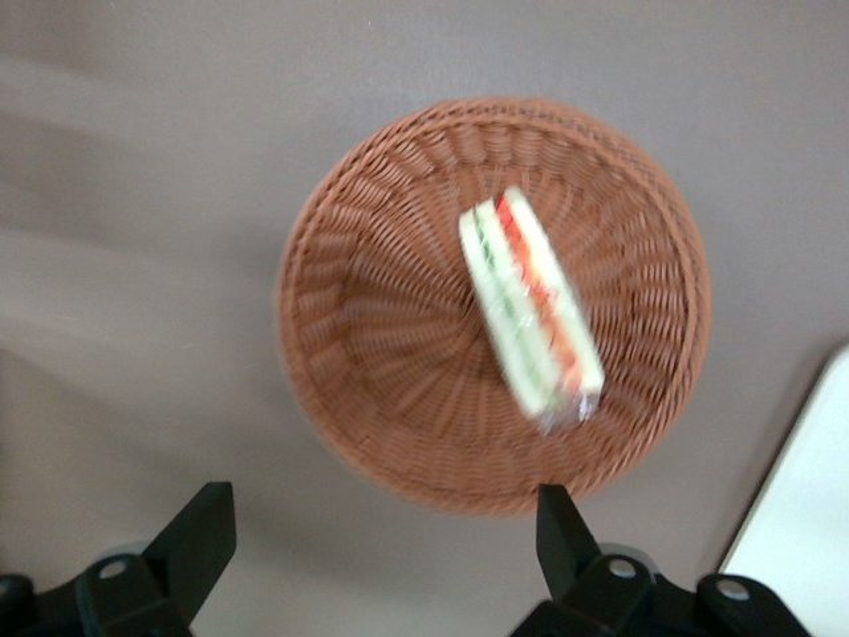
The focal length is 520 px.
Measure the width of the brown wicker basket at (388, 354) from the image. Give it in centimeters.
28.7 centimeters
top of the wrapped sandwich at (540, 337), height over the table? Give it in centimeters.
13.1 centimeters
